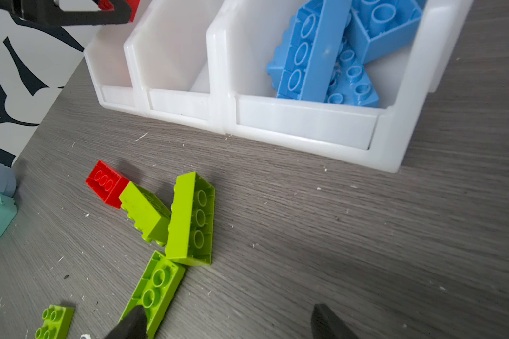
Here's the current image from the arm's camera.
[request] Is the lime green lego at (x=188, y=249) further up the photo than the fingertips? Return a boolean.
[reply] true
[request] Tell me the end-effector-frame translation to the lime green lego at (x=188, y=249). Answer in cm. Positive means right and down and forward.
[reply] -3.0, 2.5, 6.8
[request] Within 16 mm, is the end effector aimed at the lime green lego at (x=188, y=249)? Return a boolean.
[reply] false
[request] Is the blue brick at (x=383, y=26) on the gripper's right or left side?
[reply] right
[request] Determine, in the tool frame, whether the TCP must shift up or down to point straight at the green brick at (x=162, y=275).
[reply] down
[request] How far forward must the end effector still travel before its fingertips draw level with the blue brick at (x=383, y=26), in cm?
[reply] 10.3
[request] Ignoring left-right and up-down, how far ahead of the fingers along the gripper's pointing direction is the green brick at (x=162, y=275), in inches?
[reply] 2.8
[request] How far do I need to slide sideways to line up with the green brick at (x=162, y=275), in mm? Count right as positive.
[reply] -54
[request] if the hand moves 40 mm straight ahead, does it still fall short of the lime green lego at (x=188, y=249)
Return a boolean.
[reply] true
